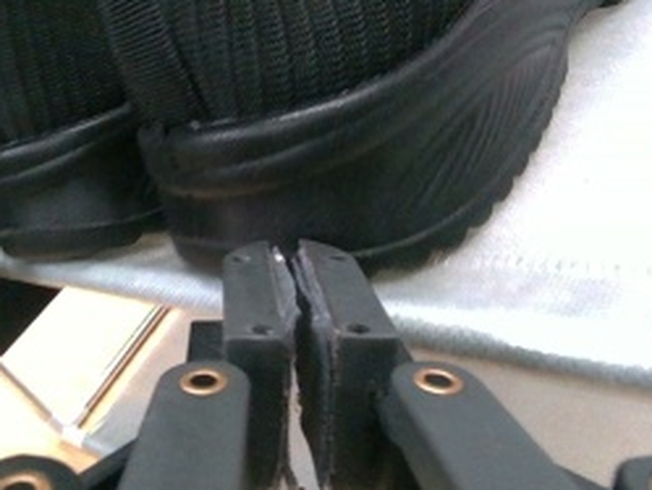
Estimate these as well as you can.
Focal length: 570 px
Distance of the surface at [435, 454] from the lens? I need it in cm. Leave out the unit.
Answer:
6.0
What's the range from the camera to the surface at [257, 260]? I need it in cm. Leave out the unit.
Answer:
10.5
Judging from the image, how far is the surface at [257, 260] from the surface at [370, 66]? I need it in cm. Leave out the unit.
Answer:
3.9
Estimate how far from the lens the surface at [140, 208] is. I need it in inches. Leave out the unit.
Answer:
6.8
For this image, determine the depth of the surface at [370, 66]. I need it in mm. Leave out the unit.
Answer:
101
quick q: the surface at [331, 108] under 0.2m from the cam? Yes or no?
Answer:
yes
